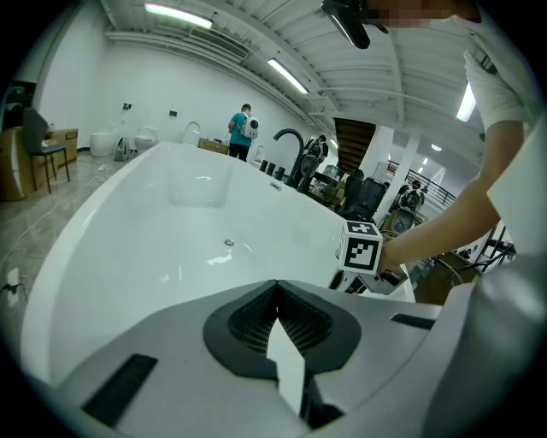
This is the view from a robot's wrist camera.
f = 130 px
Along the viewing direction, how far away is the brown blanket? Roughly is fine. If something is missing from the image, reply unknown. unknown
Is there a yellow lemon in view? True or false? False.
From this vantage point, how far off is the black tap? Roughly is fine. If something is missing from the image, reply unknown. About 65 cm.
